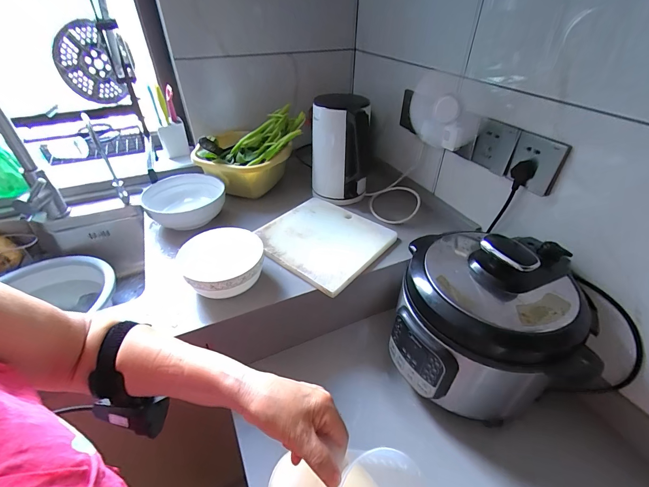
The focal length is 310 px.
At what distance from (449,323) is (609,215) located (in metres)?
0.420

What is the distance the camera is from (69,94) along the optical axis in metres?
0.811

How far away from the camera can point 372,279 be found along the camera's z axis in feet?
2.075

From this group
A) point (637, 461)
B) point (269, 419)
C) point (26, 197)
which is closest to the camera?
point (269, 419)

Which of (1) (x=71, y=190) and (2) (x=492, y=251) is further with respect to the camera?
(1) (x=71, y=190)

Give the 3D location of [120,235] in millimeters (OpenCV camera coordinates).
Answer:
(-572, -24, 880)

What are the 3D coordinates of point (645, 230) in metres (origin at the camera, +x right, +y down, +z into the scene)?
(0.568, -0.023, 0.555)

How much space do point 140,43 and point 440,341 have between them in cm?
110.4

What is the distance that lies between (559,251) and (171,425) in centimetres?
81.4

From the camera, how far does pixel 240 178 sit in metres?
0.795

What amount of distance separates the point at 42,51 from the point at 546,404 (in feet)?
4.391

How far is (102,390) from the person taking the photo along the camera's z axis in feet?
1.057

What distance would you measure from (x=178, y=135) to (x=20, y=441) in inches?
40.48

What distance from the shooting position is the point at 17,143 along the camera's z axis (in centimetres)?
72.1

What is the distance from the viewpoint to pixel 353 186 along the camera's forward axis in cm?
77.3

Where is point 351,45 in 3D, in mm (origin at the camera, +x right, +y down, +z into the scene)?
(85, -624, 990)

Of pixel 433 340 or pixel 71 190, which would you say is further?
pixel 71 190

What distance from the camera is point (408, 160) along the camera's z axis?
0.888m

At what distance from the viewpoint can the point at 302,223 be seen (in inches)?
28.97

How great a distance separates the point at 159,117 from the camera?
0.971m

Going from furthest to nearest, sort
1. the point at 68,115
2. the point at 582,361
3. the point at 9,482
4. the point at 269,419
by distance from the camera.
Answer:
the point at 68,115 → the point at 582,361 → the point at 269,419 → the point at 9,482

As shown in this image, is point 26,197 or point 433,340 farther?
point 26,197

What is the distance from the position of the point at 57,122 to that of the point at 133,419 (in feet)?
2.752
